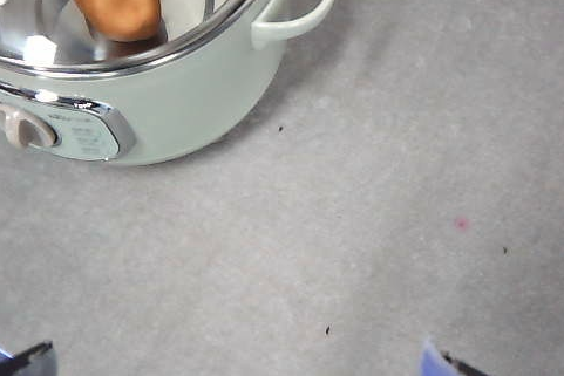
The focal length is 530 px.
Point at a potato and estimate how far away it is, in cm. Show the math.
Pixel: (114, 5)
Edge pixels: (80, 9), (160, 9)
Apparent size = 160 - 80 = 80 px
Physical size: about 5.2 cm
Distance from the camera = focal length * physical size / apparent size = 530 * 5.2 / 80 = 34.5 cm
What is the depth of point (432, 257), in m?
0.406
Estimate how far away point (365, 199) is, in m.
0.417
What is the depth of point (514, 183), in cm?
41.9
